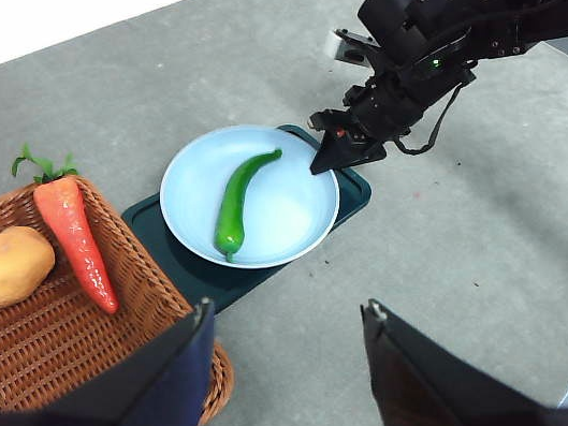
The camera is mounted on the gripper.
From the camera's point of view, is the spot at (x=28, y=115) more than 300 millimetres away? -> yes
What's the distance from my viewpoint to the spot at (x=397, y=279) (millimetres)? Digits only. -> 523
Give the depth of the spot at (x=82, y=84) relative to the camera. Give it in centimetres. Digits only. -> 67.8
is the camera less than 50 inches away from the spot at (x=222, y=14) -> yes
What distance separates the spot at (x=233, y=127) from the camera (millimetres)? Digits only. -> 607
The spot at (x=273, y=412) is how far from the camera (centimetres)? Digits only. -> 42.8
